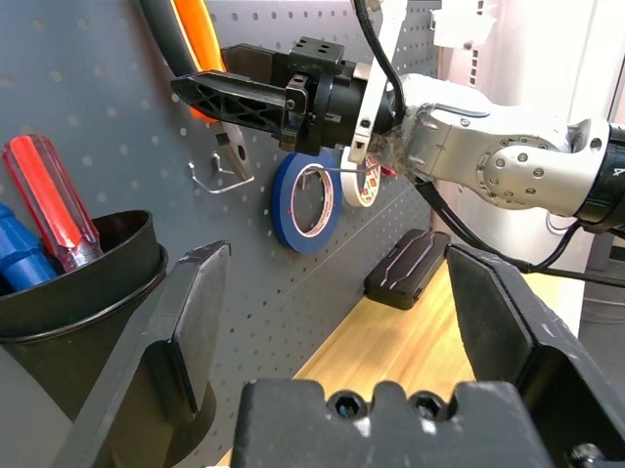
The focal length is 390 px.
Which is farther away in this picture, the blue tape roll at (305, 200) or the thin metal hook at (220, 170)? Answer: the blue tape roll
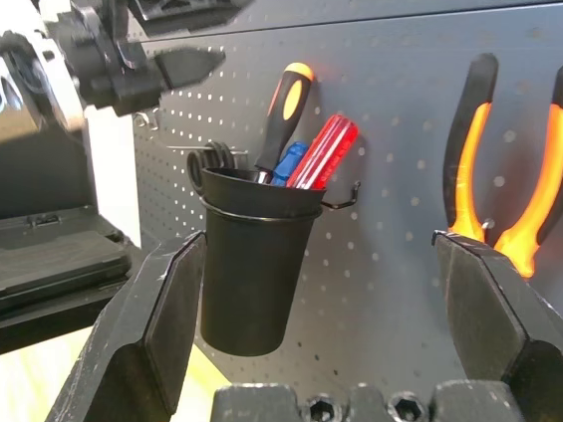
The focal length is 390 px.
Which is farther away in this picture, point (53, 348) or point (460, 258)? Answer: point (53, 348)
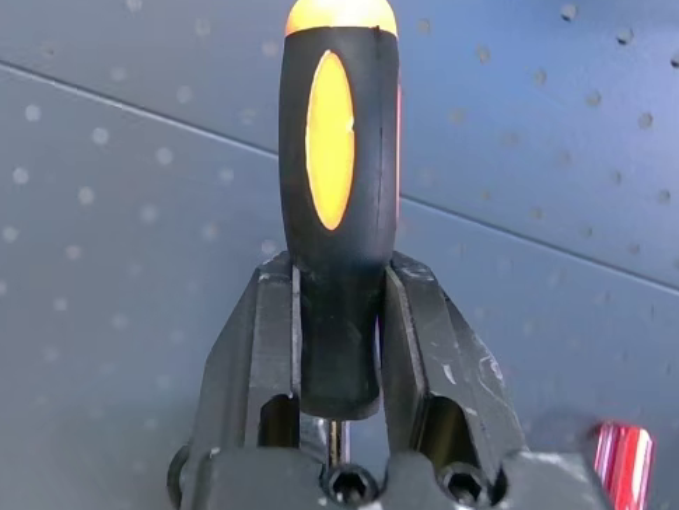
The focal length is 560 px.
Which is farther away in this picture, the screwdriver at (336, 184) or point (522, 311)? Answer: point (522, 311)
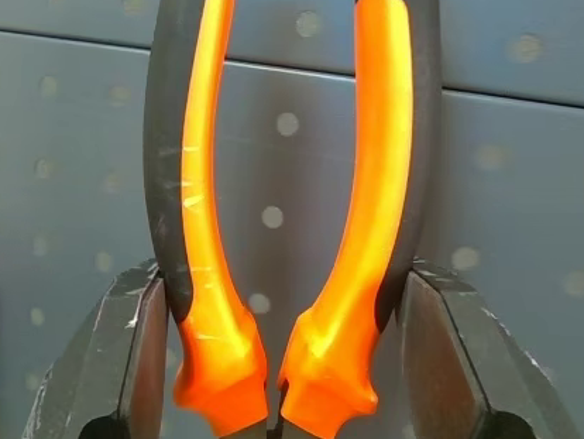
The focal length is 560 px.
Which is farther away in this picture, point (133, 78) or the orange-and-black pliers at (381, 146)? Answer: point (133, 78)
